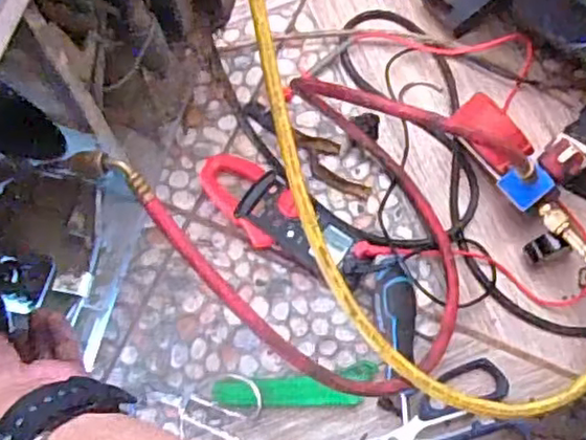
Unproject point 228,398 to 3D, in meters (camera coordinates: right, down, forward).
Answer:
(-0.054, 0.150, 0.559)

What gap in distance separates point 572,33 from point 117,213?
0.399 m

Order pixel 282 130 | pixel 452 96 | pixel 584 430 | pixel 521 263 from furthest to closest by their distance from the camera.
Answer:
pixel 452 96
pixel 521 263
pixel 584 430
pixel 282 130

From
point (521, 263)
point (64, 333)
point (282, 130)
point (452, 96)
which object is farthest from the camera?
point (452, 96)

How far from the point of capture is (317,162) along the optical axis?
24.91 inches

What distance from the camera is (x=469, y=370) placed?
56.3cm

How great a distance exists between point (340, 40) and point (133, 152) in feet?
0.863

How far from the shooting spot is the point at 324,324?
58.6cm

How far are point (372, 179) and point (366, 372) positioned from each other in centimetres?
18.1

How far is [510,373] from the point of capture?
1.855ft

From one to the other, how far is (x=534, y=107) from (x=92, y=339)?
460 mm

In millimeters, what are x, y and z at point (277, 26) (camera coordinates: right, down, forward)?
(-16, -201, 695)

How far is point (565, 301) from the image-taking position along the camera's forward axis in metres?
0.582

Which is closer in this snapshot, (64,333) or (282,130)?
(64,333)

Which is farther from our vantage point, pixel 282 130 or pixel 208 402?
pixel 208 402

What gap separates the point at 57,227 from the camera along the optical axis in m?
0.510

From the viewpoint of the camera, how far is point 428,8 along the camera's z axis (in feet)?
2.207

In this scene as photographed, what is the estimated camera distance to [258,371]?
22.67 inches

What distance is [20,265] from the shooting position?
0.495 m

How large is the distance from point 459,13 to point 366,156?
0.173 metres

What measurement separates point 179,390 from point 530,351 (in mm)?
302

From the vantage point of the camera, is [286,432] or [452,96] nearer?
[286,432]

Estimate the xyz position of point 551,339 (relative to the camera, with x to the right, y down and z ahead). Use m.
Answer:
(0.223, 0.103, 0.574)
